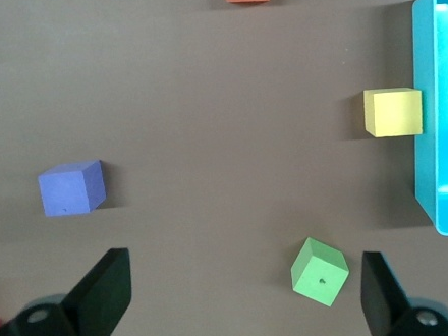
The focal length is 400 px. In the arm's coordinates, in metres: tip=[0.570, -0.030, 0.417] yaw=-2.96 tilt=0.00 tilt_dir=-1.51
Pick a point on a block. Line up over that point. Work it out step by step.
Block: at (319, 270)
Going straight down, the gripper lands at: (265, 125)
Offset right in the picture ≈ 0.073 m
Offset up in the picture ≈ -0.200 m
Picture right, in the arm's axes = (cos(yaw), sin(yaw)) = (cos(-2.96), sin(-2.96)) = (-0.984, -0.181)
Picture up, in the arm's axes = (-sin(yaw), cos(yaw)) = (0.181, -0.984)
Move = offset right × picture right + offset up × picture up = 0.073 × (-0.984, -0.181) + (-0.200) × (0.181, -0.984) = (-0.108, 0.184) m
New position = tip + move = (0.570, -0.030) + (-0.108, 0.184) = (0.462, 0.154) m
Distance to move = √((-0.108)² + 0.184²) = 0.213 m
Already lined up (within 0.02 m)? 0.213 ≥ 0.02, so no
